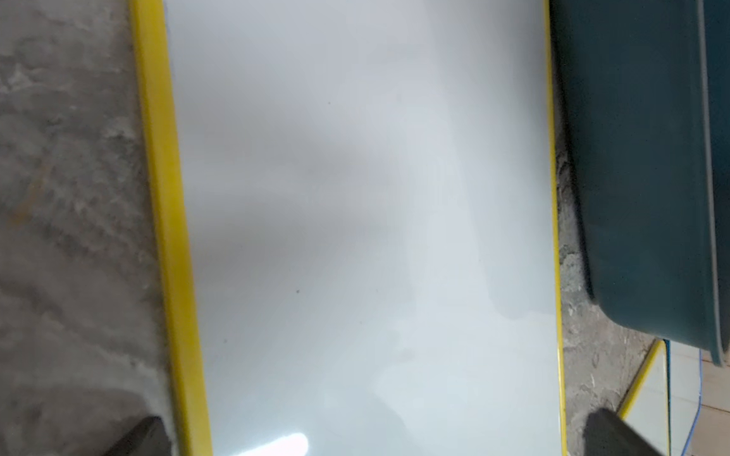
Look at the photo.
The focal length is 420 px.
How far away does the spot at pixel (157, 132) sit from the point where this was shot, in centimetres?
9.5
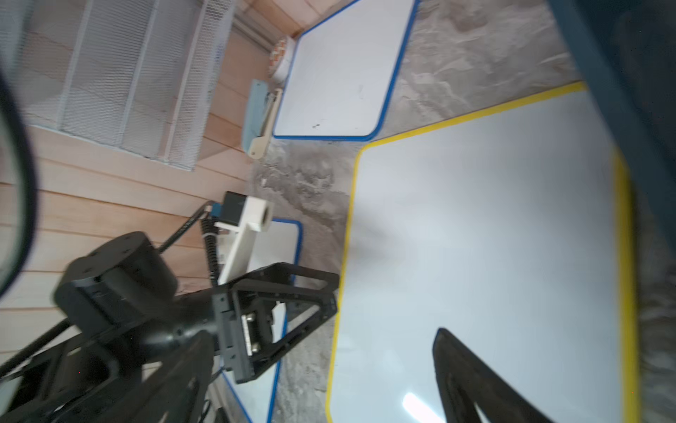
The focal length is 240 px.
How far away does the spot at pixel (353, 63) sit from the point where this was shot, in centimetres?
34.4
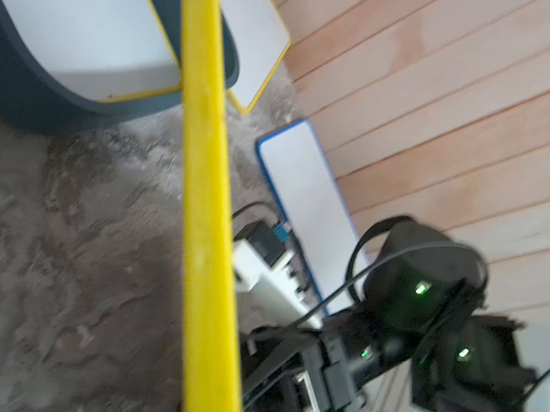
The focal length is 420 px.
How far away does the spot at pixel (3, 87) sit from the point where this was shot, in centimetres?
22.3
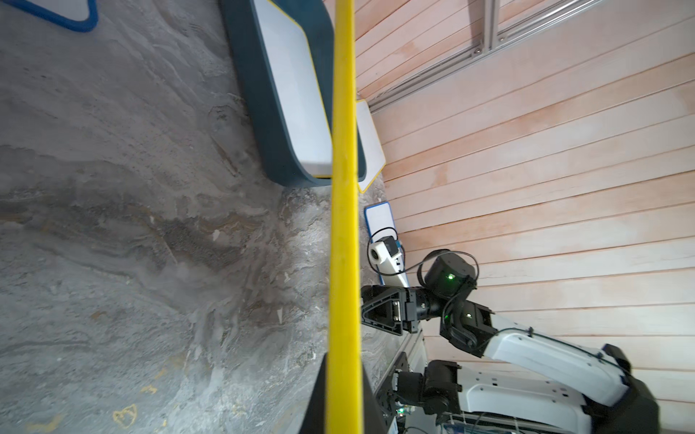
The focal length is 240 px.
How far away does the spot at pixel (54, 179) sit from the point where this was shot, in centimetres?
17.7
